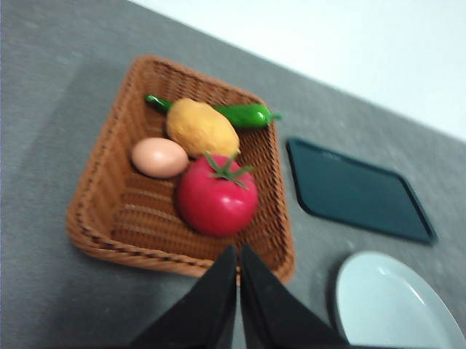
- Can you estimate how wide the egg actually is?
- 60mm.
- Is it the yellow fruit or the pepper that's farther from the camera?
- The pepper.
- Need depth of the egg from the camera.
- 343mm.
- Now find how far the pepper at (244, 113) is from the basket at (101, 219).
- 227mm.
